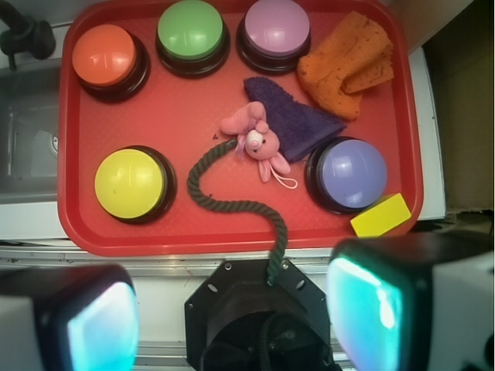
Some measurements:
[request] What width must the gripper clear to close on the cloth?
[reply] 3.8 inches
